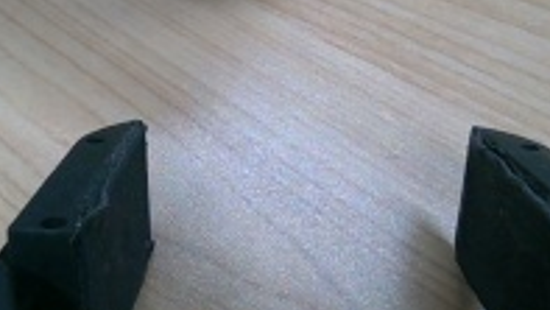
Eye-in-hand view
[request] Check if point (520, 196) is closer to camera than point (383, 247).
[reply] yep
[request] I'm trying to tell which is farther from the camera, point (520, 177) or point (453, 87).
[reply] point (453, 87)
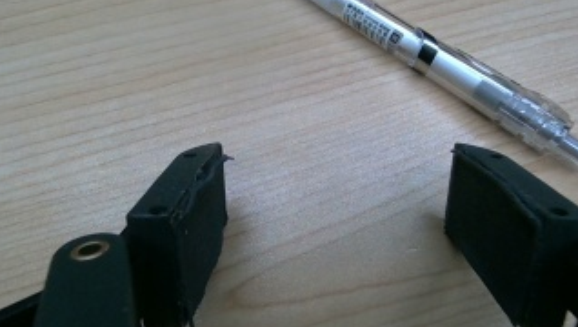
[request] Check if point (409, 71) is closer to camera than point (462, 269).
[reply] nope
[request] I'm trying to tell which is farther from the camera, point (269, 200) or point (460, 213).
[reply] point (269, 200)
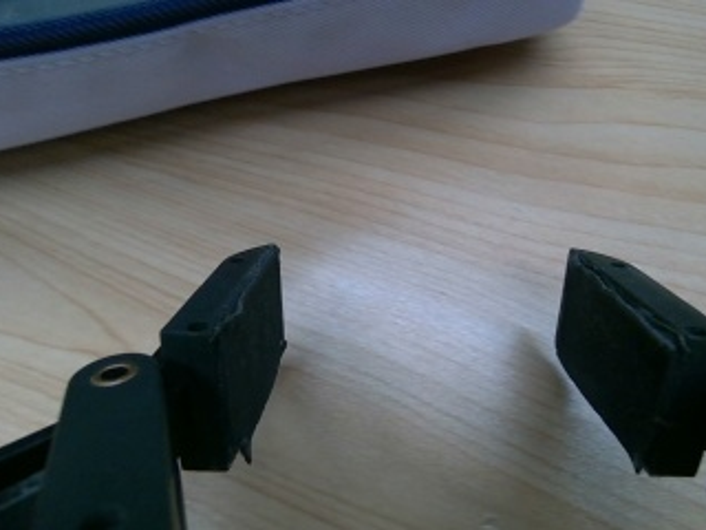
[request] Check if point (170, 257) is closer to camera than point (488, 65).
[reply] yep
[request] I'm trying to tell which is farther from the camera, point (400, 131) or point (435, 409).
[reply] point (400, 131)
